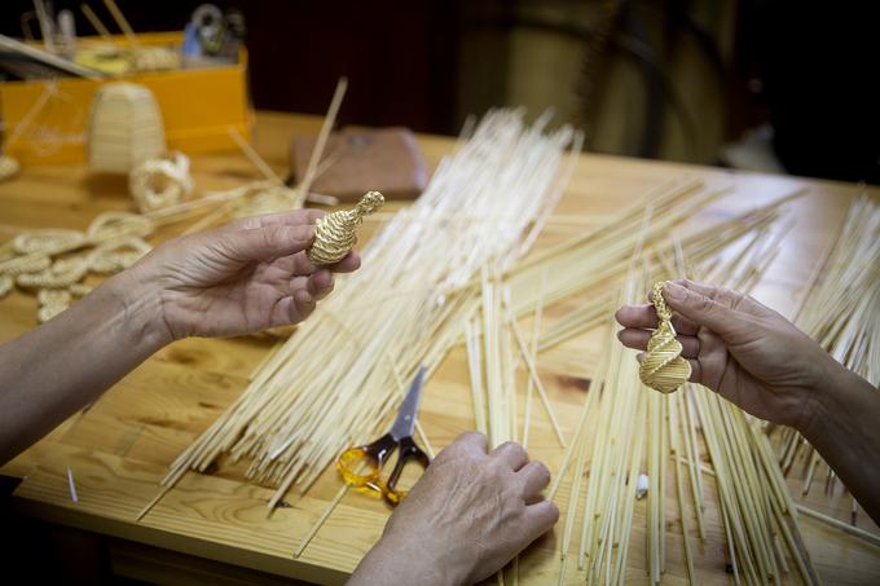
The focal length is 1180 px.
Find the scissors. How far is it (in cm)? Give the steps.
Pixel: (386, 449)
Edge pixels: (363, 492), (423, 366)
Span in the image = √((423 - 363)² + (492 - 366)²) = 140 px
True span ≈ 10.5 cm
Distance from the camera = focal length · true span / span in the image = 1180 · 10.5 / 140 = 88.5 cm
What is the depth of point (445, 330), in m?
1.02
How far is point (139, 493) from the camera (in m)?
0.87
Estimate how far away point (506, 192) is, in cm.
123.9
